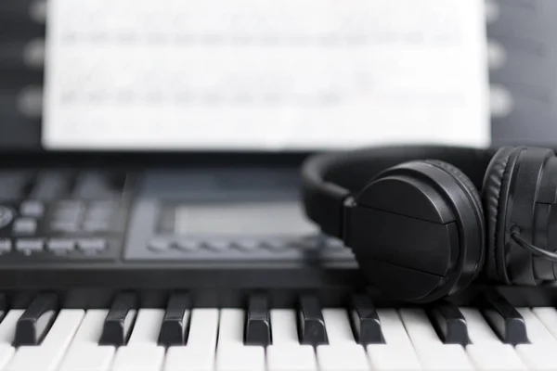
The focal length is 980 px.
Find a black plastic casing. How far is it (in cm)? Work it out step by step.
Location: (414, 234)
Opposite edges: (366, 187), (468, 282)
Size in pixels = √((468 − 366)² + (282 − 187)²) = 139 px
Real size ≈ 6.9 cm
Distance from the camera = focal length × real size / size in pixels = 980 × 6.9 / 139 = 48.6 cm
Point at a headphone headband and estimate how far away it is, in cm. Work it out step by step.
Location: (365, 166)
Opposite edges: (304, 192), (495, 149)
Size in pixels = √((495 − 304)² + (192 − 149)²) = 196 px
Real size ≈ 11.3 cm
Distance from the camera = focal length × real size / size in pixels = 980 × 11.3 / 196 = 56.5 cm
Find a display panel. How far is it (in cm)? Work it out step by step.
Location: (242, 219)
Opposite edges: (174, 219), (313, 224)
Size in pixels = √((313 − 174)² + (224 − 219)²) = 139 px
Real size ≈ 8.4 cm
Distance from the camera = focal length × real size / size in pixels = 980 × 8.4 / 139 = 59.2 cm
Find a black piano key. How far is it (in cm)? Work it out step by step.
Location: (119, 320)
Opposite edges: (110, 344), (131, 293)
Size in pixels = √((131 − 110)² + (344 − 293)²) = 55 px
Real size ≈ 2.8 cm
Distance from the camera = focal length × real size / size in pixels = 980 × 2.8 / 55 = 49.9 cm
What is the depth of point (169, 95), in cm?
62.6
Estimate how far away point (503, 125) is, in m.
0.637
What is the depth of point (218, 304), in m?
0.524
